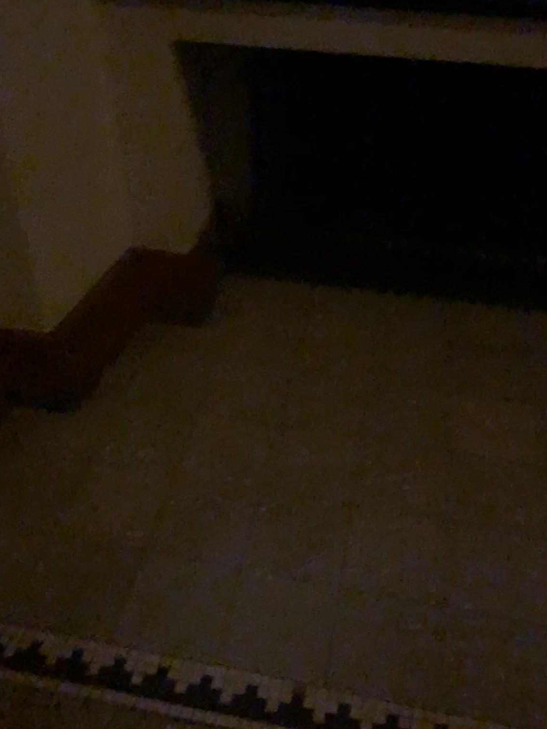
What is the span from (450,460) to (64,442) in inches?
35.1

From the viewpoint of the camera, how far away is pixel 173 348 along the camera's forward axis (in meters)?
2.04

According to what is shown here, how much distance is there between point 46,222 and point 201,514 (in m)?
0.71

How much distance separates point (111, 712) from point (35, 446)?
0.66 m

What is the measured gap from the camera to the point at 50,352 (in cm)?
181

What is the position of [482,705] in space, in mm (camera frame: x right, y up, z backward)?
(360, -585, -1351)

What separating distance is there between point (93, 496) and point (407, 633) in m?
0.71

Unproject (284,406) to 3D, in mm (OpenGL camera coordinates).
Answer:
(27, -103, -1884)

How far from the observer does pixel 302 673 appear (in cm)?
139

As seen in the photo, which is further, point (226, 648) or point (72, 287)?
point (72, 287)

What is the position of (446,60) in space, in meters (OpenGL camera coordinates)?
(0.37, 0.65, -1.59)

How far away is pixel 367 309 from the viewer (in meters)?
2.18

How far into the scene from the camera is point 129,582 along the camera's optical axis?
151 cm

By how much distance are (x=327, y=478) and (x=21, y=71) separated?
1.05 m

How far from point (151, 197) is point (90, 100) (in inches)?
13.4

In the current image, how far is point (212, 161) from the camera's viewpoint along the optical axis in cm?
202

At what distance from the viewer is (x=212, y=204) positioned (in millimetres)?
2089

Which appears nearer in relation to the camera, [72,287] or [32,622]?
[32,622]

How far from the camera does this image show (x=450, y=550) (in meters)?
1.58

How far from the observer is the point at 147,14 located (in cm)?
161
